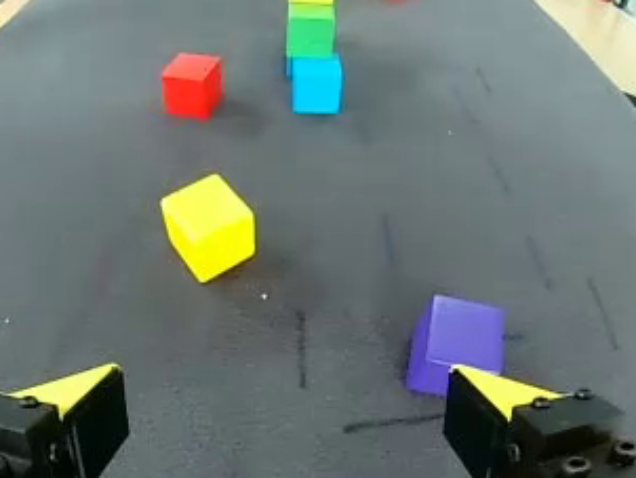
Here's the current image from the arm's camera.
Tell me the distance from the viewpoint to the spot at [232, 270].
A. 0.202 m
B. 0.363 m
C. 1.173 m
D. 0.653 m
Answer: A.
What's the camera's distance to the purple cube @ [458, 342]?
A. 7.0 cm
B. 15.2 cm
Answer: B.
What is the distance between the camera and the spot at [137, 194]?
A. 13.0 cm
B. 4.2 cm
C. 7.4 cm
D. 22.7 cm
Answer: D.
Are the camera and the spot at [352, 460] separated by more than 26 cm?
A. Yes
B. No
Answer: B.
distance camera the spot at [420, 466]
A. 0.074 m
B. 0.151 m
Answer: B.
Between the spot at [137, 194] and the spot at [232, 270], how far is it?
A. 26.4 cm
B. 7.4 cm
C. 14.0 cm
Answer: B.
